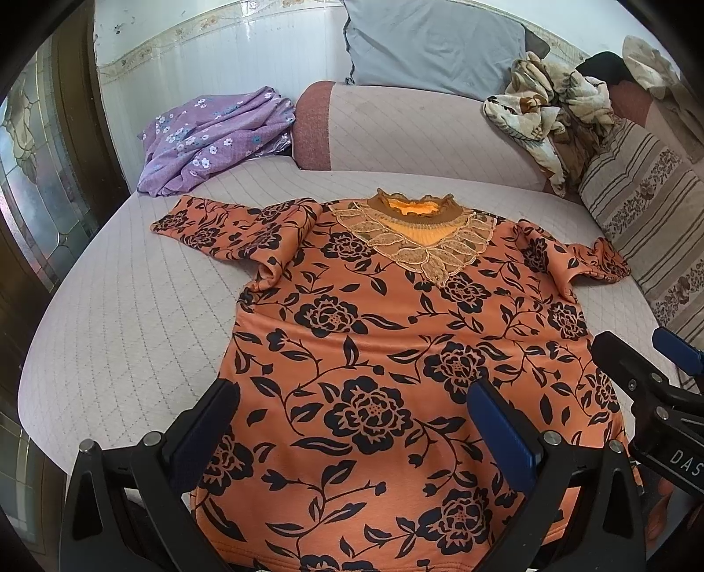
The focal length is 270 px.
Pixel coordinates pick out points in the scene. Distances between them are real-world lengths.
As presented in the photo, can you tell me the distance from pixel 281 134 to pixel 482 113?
0.54 m

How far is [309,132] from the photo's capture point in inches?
22.18

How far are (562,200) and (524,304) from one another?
0.55m

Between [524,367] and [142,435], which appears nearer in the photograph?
[142,435]

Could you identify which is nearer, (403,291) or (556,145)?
(403,291)

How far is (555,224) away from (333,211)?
0.49 metres

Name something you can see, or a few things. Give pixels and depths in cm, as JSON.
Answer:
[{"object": "quilted bed", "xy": [128, 317], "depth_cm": 28.9}, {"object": "purple flowered cloth", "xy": [216, 137], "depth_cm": 51.2}]

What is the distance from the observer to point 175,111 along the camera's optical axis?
59.5 centimetres

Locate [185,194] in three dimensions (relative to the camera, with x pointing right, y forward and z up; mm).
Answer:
(-365, 483, 238)

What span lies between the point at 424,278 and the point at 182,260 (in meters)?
0.37

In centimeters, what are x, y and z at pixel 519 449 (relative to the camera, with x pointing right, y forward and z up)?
(5.3, 6.3, -4.6)

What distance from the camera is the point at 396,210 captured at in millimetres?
438

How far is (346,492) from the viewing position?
0.584 ft

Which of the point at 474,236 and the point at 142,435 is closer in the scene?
the point at 142,435

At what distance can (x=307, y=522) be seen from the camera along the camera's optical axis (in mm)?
161

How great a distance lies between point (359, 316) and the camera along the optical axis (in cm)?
29.9

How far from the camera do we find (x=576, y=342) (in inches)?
10.15

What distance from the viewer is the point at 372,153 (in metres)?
0.58
